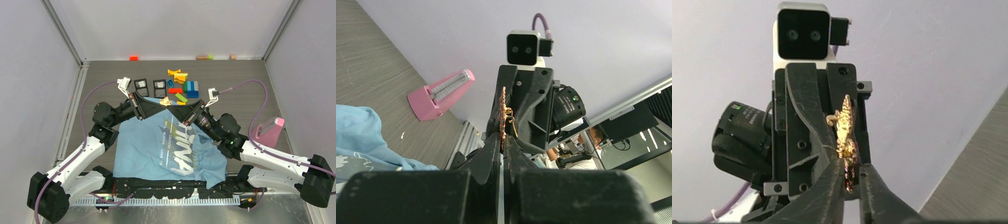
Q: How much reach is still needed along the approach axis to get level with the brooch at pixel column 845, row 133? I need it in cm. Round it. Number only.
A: 3
